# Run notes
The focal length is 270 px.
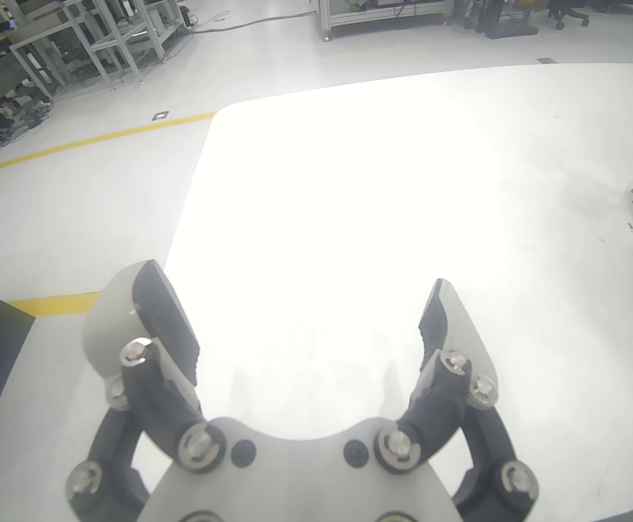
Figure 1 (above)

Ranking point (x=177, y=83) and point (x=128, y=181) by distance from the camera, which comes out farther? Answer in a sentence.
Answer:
Point (x=177, y=83) is the more distant one.
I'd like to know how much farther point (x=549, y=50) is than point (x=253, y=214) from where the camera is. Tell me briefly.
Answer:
Roughly 169.8 cm farther from the camera.
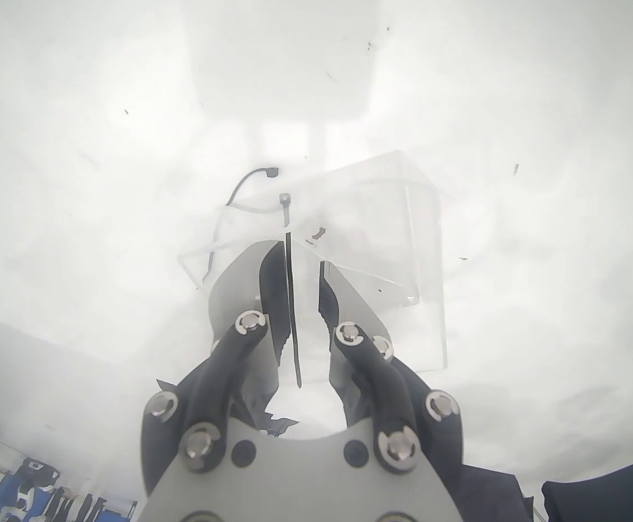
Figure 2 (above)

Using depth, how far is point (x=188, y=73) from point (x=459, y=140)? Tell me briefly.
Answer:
Looks like 11.0 cm.
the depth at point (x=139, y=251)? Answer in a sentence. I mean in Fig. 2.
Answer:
It's roughly 14.9 cm from the lens.
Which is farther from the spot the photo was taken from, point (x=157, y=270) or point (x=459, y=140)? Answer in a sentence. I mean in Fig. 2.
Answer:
The farther one is point (x=157, y=270).
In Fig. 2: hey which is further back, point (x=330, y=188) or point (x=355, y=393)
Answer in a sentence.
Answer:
Point (x=330, y=188) is further away.
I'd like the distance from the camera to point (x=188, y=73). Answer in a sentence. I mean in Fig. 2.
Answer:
It's roughly 9.9 cm from the lens.
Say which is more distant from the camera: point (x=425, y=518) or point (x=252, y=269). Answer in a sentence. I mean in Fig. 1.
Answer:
Point (x=252, y=269) is further away.
